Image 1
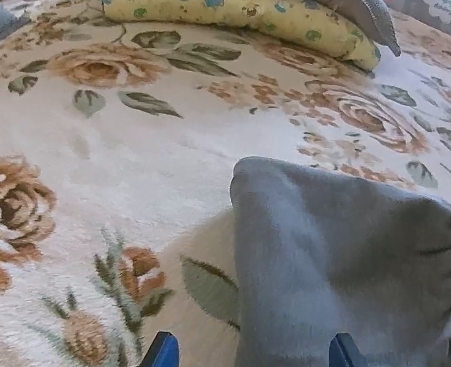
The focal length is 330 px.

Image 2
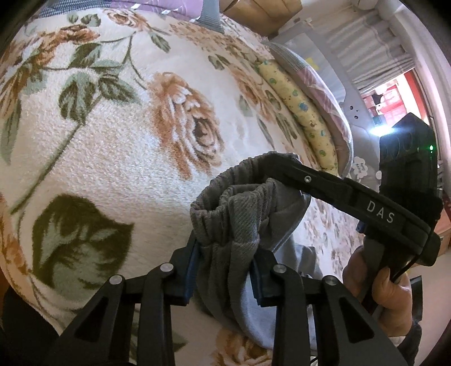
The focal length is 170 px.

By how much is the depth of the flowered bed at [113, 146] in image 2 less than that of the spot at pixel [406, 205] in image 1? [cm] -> 8.6 cm
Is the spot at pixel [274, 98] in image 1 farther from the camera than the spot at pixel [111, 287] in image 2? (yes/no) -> yes
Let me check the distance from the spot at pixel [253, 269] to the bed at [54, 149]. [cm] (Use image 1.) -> roughly 22.8 cm
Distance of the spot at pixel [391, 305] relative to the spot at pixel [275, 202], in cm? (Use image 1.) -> roughly 9.9 cm
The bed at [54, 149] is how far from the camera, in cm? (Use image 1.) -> roughly 28.7 cm
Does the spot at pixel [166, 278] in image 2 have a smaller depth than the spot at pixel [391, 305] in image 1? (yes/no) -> yes
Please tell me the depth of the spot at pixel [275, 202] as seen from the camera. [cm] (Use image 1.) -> roughly 20.6 cm
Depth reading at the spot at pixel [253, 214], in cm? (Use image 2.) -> roughly 9.2 cm
